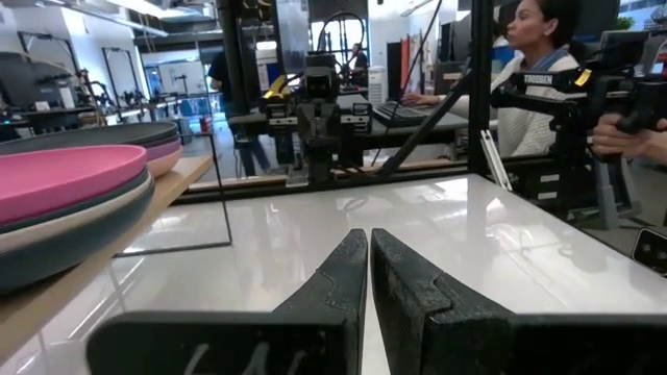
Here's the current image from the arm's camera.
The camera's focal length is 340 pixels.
camera-to-person at (513, 118) distance ... 88.7 centimetres.
the spot at (179, 283) camera distance ... 44.7 centimetres.
the spot at (179, 275) depth value ... 46.7 centimetres.
depth gap the spot at (98, 72) vs the spot at (305, 294) ... 391.7 centimetres.
the spot at (393, 338) distance from lens ... 7.9 centimetres.
estimated depth of the spot at (65, 122) ... 335.5 centimetres.
